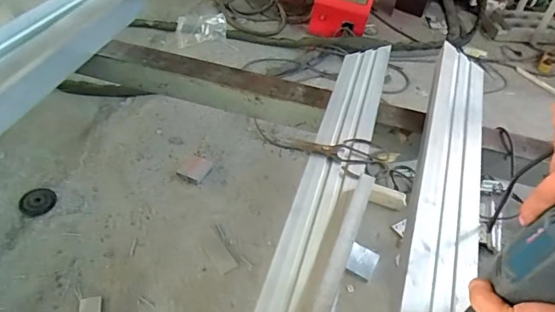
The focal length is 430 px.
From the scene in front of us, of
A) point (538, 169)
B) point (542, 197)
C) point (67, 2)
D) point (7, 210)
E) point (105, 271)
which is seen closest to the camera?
point (542, 197)

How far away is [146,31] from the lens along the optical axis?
1957 mm

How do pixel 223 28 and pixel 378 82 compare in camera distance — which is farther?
pixel 223 28

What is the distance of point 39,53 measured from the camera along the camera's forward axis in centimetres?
102.3

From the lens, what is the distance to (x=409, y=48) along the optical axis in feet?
6.815

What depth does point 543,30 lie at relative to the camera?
2315 millimetres

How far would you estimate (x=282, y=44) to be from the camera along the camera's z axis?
2.011 meters

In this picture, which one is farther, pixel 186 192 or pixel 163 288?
pixel 186 192

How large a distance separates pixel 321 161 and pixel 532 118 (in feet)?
5.297

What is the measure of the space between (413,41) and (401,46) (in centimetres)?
14.0

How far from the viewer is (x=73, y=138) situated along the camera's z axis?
4.813 feet

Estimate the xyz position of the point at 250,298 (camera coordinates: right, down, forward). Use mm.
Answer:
(-70, 366, 1115)

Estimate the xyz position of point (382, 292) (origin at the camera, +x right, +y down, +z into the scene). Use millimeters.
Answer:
(288, 374, 1184)

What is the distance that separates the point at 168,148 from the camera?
146.7cm

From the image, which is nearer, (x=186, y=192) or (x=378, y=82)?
(x=378, y=82)

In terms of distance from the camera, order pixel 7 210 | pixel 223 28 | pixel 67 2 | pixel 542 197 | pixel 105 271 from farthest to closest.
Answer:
pixel 223 28
pixel 7 210
pixel 105 271
pixel 67 2
pixel 542 197

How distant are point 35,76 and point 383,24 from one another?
175.4 centimetres

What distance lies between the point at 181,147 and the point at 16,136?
51.3 centimetres

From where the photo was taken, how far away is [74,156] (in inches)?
55.82

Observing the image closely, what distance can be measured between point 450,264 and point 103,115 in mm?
1359

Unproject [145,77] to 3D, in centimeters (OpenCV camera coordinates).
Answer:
(-33.0, -19.7, 107.7)

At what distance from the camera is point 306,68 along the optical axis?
1.878 meters

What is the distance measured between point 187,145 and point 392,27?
139.2cm
